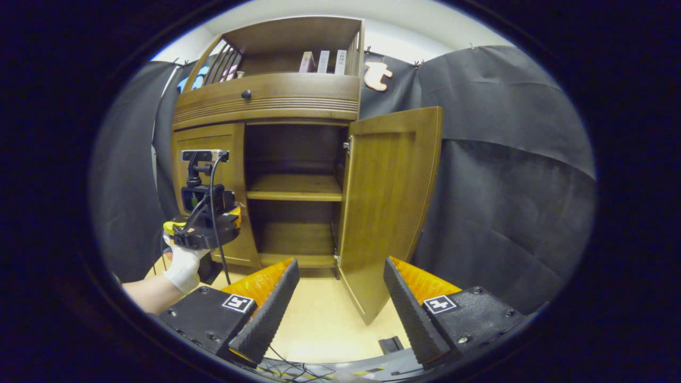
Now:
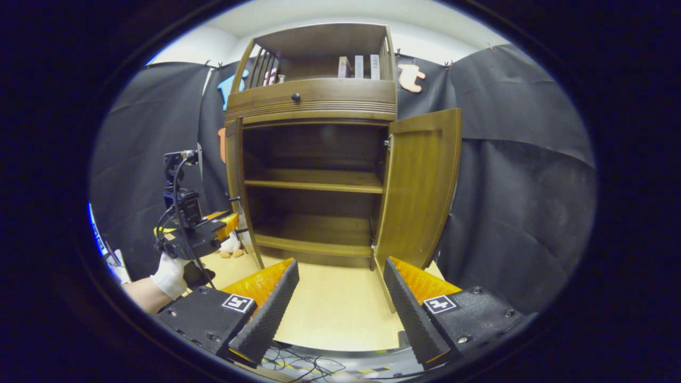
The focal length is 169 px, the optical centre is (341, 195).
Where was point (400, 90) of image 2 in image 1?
[365, 88]
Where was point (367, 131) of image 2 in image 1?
[325, 132]
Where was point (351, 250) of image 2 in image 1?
[313, 260]
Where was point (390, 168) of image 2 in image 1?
[350, 171]
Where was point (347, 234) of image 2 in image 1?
[306, 243]
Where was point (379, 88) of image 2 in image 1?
[342, 83]
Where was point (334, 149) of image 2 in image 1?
[289, 151]
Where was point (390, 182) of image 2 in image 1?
[349, 190]
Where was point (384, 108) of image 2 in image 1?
[345, 106]
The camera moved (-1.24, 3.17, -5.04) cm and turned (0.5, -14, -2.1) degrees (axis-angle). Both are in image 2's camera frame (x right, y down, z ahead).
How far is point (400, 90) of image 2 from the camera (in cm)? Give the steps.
In image 1: (365, 88)
Lens distortion: too large to triangulate
Depth ≈ 81.8 cm
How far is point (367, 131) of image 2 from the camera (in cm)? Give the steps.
In image 1: (325, 132)
Lens distortion: too large to triangulate
Depth ≈ 74.8 cm
